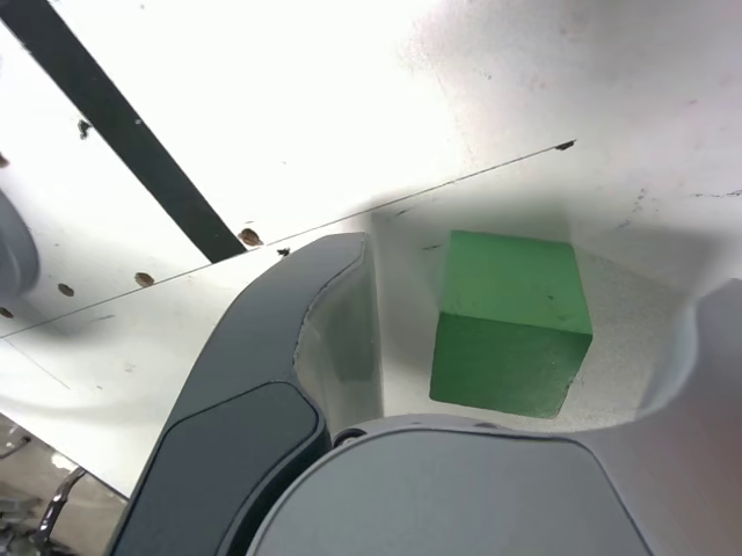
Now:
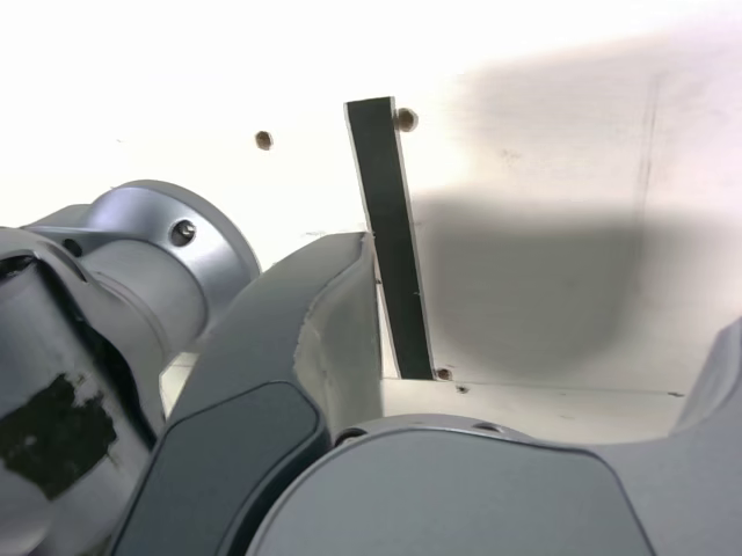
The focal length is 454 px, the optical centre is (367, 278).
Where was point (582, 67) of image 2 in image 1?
out of view
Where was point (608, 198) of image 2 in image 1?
out of view
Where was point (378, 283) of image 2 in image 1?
[91, 126]
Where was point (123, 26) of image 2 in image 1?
out of view
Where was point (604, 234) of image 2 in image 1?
out of view
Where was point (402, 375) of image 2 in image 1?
[211, 258]
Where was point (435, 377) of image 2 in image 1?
[244, 245]
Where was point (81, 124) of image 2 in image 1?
out of view
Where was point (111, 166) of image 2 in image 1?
out of view
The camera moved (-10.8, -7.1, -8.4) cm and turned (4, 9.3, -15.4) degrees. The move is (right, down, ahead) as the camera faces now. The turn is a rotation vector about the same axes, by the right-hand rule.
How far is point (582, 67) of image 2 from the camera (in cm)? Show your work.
In image 1: out of view, so can't triangulate
Depth ≈ 15.6 cm
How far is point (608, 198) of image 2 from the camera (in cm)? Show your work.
In image 1: out of view, so can't triangulate
Depth ≈ 17.7 cm
